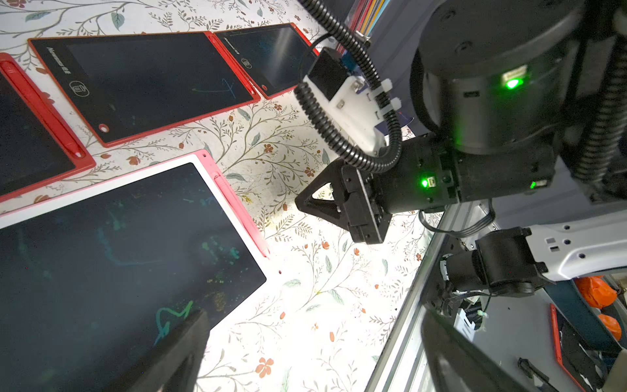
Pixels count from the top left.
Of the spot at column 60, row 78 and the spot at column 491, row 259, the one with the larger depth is the spot at column 491, row 259.
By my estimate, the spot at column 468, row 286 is 0.37 m from the camera.
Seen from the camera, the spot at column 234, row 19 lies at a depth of 0.42 m.
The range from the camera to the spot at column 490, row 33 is 0.08 m.
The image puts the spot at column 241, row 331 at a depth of 0.23 m.
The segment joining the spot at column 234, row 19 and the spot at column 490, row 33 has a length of 0.48 m.
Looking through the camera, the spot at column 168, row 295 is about 0.21 m away.
